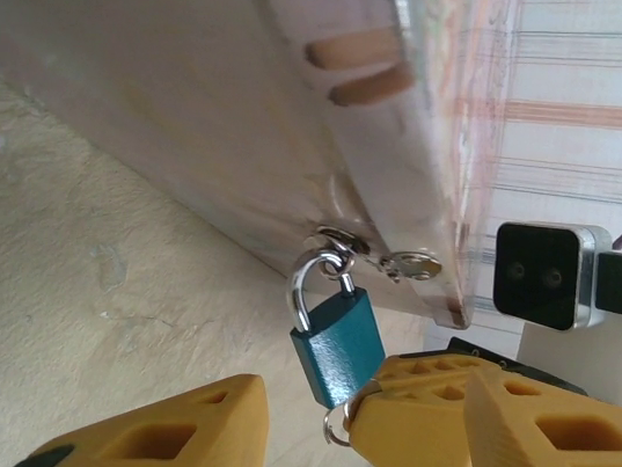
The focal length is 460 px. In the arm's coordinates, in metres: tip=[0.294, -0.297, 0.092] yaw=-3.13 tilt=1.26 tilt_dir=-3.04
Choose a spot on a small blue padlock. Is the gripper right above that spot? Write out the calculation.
Small blue padlock: pixel (336, 347)
Spot straight below the gripper: (86, 331)
Offset right in the image ≈ 0.016 m
Offset up in the image ≈ -0.001 m
Image right, in the arm's axes = (cos(yaw), sin(yaw)) = (cos(-3.13), sin(-3.13)) = (-1.000, -0.012)
Image up, in the arm's axes = (-sin(yaw), cos(yaw)) = (0.012, -1.000)
Move = offset right * image right + offset up * image up = 0.016 * (-1.000, -0.012) + (-0.001) * (0.012, -1.000) = (-0.016, 0.001) m
New position = tip + move = (0.294, -0.297) + (-0.016, 0.001) = (0.278, -0.296) m
Length of the move = sqrt((-0.016)^2 + 0.001^2) = 0.016 m
Lined up (within 0.02 m)? 0.016 < 0.02, so yes
